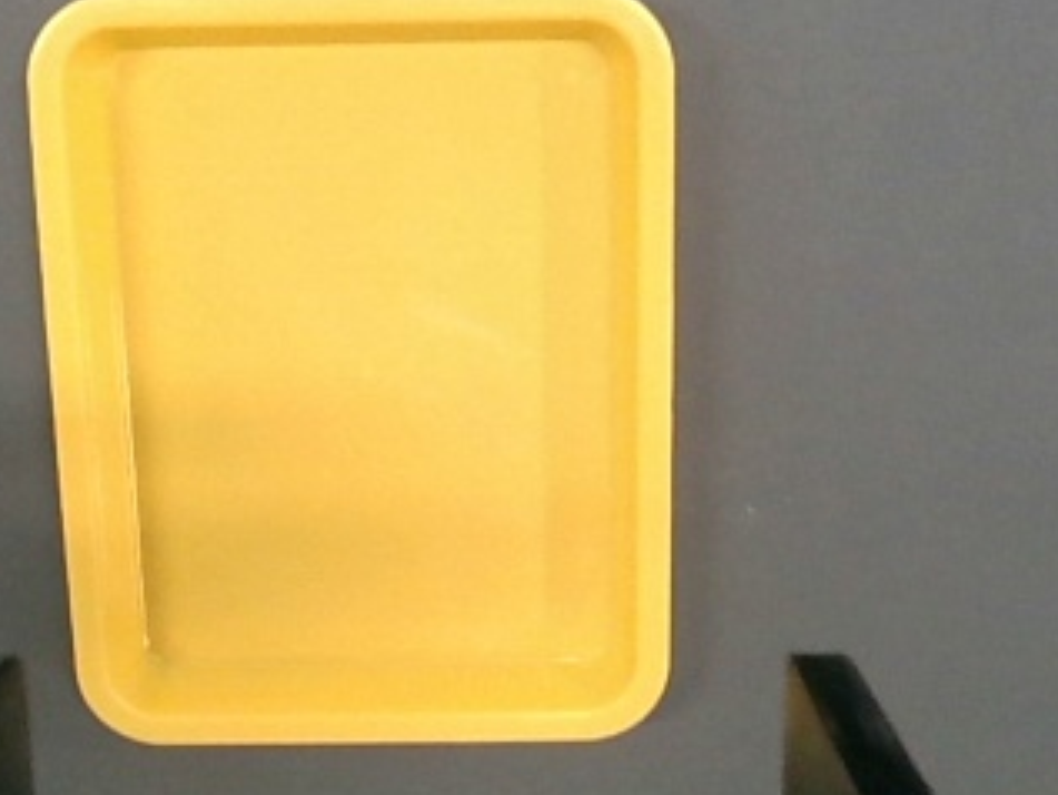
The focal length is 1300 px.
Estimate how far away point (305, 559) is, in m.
0.59
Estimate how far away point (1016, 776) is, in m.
0.61
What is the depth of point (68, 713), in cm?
61.4
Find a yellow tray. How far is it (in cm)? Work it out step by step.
Position in the image: (358, 225)
Endpoints: (51, 364), (669, 364)
Size in the image = 669 - 51 = 618 px
Real size ≈ 26.4 cm
Distance = focal length × real size / size in the image = 1300 × 26.4 / 618 = 55.5 cm
